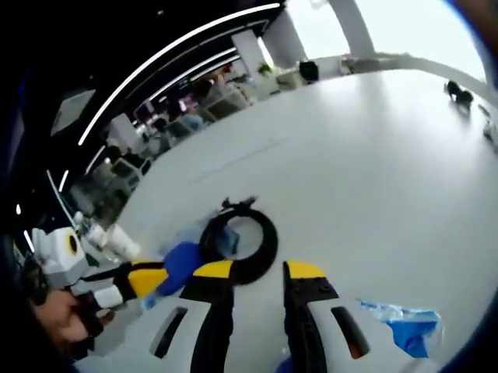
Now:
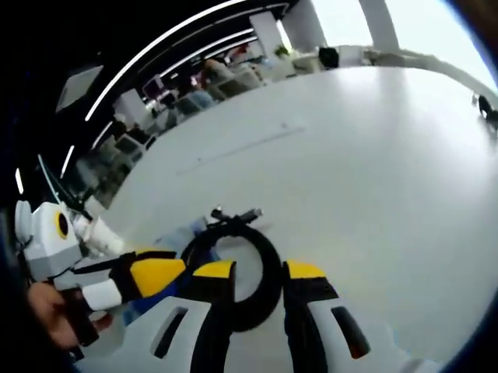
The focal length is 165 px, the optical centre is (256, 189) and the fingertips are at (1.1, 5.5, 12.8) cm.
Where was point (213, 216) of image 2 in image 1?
[223, 205]
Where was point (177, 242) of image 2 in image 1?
[194, 231]
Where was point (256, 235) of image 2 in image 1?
[259, 216]
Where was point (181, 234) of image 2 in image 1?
[197, 224]
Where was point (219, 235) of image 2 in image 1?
[229, 215]
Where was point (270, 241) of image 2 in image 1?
[271, 222]
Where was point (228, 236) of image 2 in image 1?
[236, 216]
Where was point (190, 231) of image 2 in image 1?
[204, 221]
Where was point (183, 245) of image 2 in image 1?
[199, 232]
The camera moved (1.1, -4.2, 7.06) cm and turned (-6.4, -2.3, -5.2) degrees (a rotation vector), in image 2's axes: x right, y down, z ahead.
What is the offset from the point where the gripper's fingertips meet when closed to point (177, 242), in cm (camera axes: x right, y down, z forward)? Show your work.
Same point in image 1: (194, 231)
Lens distortion: too large to triangulate
Depth ~ 19.2 cm
Right of the camera ~ -10.6 cm
Down from the camera ~ 7.0 cm
From the fingertips = (right, down, depth) - fingertips = (-10.6, 7.0, 19.2) - (1.1, 5.5, 12.8) = (-11.7, 1.5, 6.4) cm
Would the fingertips close on that exact spot? no
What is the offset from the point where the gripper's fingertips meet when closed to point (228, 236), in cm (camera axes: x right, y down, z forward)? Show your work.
Same point in image 1: (236, 216)
Lens distortion: small
Corrected for the turn = (236, 216) rotated by (6.4, 2.3, 5.2) degrees = (241, 196)
Disparity in y = 196 - 236 = -40 px
Pixels from centre = 196 - 189 = 7 px
Depth = (focal length * move down - pixels from centre * move ahead) / disparity = (165 * (-4.2) - 7 * 7.06) / (-40) = (-693 - 49.42) / (-40) = -742.42 / (-40) = 18.6 cm
Right of the camera ~ -3.4 cm
Down from the camera ~ 5.6 cm
From the fingertips = (right, down, depth) - fingertips = (-3.4, 5.6, 18.6) - (1.1, 5.5, 12.8) = (-4.5, 0.1, 5.8) cm
Would the fingertips close on that exact spot? no
